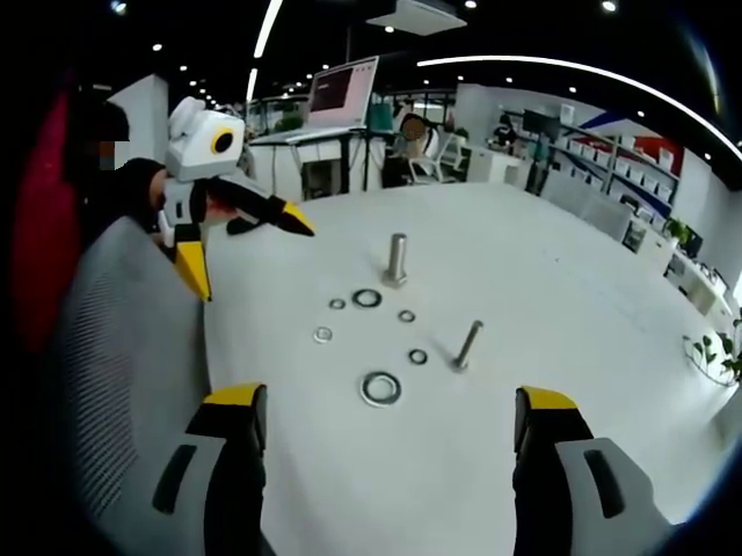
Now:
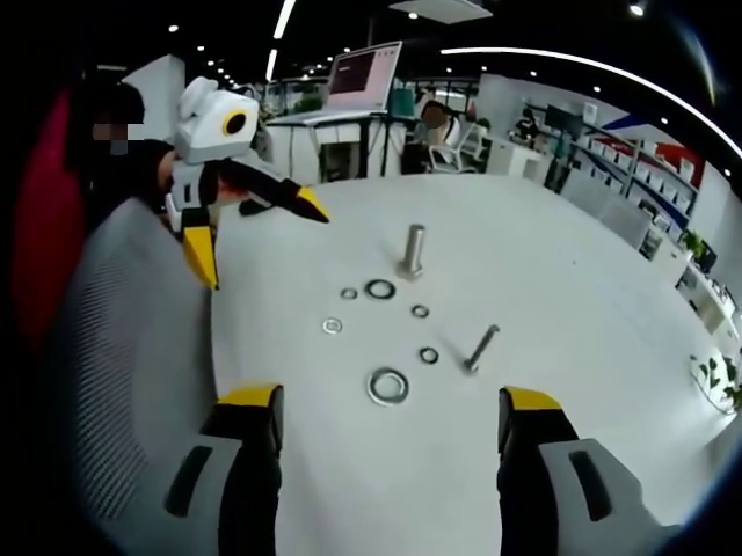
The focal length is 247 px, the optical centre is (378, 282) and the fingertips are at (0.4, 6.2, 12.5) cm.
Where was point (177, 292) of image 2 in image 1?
[171, 309]
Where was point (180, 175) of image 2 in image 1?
[171, 192]
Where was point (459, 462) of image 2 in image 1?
[457, 457]
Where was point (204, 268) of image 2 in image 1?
[197, 280]
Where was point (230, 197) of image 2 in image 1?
[218, 215]
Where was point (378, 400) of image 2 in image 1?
[371, 402]
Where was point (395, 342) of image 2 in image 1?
[385, 346]
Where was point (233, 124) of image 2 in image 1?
[221, 143]
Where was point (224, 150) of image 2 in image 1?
[212, 168]
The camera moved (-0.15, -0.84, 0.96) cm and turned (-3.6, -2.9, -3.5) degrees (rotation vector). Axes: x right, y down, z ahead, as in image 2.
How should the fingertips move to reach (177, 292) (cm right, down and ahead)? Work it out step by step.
Match in image 1: (171, 309)
Lens distortion: too large to triangulate
Depth by eye: about 22.0 cm
Right of the camera: about -23.8 cm
Down from the camera: about 1.2 cm
Offset = (right, down, depth) - fingertips = (-23.8, 1.2, 22.0) - (0.4, 6.2, 12.5) = (-24.2, -5.0, 9.5) cm
Between the fingers? no
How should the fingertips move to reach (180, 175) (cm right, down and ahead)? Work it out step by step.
Match in image 1: (171, 192)
Lens distortion: too large to triangulate
Depth by eye: about 13.9 cm
Right of the camera: about -16.4 cm
Down from the camera: about -8.9 cm
Offset = (right, down, depth) - fingertips = (-16.4, -8.9, 13.9) - (0.4, 6.2, 12.5) = (-16.8, -15.1, 1.4) cm
Between the fingers? no
